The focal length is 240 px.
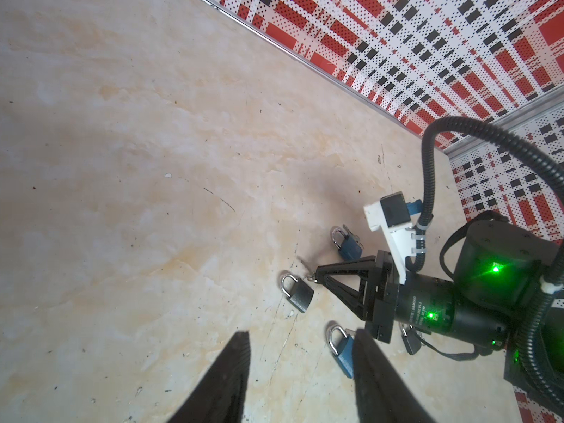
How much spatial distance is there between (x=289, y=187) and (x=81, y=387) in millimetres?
297

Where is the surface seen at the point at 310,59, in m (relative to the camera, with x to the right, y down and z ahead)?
(0.071, -0.338, 0.560)

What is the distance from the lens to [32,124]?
0.250 m

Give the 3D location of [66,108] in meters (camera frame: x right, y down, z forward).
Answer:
(-0.223, -0.101, 0.268)

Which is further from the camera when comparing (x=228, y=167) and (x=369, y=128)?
(x=369, y=128)

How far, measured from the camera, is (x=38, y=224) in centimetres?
22.9

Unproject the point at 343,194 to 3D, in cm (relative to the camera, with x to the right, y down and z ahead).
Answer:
(11.8, -3.0, 43.8)

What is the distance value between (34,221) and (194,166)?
15.0 cm

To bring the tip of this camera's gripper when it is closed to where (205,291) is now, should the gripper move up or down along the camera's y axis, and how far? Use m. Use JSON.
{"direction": "down", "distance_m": 0.033}

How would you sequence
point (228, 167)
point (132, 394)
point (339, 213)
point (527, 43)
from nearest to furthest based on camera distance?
point (132, 394) < point (228, 167) < point (339, 213) < point (527, 43)

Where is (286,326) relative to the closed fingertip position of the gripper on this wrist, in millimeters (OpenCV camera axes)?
(0, 87, 212)

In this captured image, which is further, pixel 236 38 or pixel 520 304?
pixel 236 38

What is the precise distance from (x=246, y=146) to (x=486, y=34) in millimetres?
575

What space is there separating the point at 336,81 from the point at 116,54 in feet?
1.471

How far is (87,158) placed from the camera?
0.262 meters

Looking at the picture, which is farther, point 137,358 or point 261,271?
point 261,271

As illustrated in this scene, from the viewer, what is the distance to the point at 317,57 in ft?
1.825

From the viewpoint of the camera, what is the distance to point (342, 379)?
0.321 meters

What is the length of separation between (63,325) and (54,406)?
5.4 cm

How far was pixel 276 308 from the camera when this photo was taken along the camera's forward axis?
30.7 centimetres

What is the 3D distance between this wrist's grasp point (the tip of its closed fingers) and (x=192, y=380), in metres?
0.206

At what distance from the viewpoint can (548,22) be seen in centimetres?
44.0

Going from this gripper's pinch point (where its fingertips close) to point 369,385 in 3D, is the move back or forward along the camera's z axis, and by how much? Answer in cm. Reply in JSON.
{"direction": "back", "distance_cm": 2.3}

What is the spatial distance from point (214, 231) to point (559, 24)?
2.530 ft

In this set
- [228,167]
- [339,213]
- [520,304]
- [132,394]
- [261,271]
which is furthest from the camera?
[339,213]

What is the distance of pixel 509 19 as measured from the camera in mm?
446

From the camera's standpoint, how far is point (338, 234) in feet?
1.311
